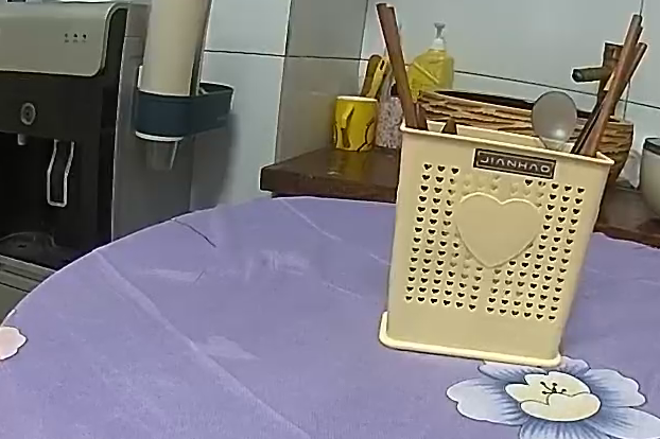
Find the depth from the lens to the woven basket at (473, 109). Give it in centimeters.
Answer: Around 97.4 cm.
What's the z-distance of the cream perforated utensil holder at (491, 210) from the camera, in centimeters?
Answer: I'd say 42.3 cm.
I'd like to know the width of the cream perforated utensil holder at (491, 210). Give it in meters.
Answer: 0.129 m
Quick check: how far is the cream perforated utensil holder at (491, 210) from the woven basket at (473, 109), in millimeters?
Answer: Roughly 594 mm.
